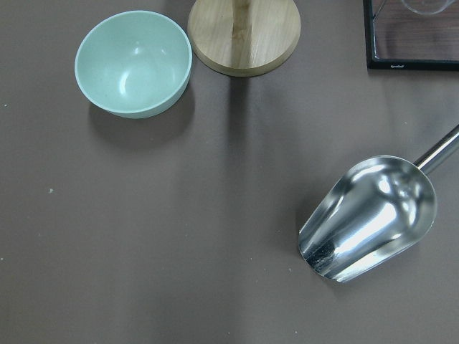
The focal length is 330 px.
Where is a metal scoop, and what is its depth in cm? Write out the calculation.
Position in the image: (368, 218)
Opposite edges: (363, 160), (410, 245)
Apparent size = sqrt((410 - 363)^2 + (245 - 160)^2) = 97 px
True size: about 9.7 cm
Depth = focal length * true size / apparent size = 330 * 9.7 / 97 = 33.0 cm
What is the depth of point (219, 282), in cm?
36.5
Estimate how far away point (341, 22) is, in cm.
44.4
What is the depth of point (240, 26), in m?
0.434
